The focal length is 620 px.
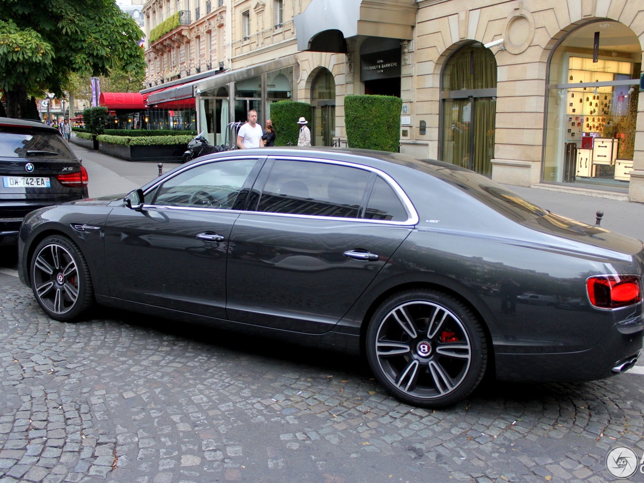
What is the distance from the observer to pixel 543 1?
14359mm

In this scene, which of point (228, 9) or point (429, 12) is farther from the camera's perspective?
point (228, 9)

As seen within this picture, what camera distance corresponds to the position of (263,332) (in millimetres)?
4288

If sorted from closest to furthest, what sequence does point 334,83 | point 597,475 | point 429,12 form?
point 597,475 < point 429,12 < point 334,83

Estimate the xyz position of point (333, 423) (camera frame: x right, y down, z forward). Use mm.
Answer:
(69, 1048, 3576)

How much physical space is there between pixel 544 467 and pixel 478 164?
1501 cm

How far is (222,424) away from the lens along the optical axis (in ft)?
11.5

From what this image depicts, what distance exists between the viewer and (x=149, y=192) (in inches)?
195

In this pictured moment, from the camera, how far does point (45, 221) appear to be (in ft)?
17.5

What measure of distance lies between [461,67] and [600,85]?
4739 mm

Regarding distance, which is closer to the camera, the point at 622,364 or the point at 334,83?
the point at 622,364

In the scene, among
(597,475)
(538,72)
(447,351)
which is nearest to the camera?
(597,475)

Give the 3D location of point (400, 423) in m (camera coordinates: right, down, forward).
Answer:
(0.46, 1.05, 3.59)

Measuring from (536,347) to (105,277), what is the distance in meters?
3.33

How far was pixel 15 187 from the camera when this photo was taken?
7.00 m

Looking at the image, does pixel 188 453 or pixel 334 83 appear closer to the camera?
pixel 188 453

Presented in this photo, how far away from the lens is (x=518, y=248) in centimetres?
346

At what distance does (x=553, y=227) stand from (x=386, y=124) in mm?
14479

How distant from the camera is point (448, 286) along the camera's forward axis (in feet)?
11.7

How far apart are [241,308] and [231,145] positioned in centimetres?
1827

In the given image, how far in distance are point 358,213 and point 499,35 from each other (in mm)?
13479

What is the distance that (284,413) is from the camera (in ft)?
12.1

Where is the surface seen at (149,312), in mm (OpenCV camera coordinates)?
(-1334, 553, 4819)
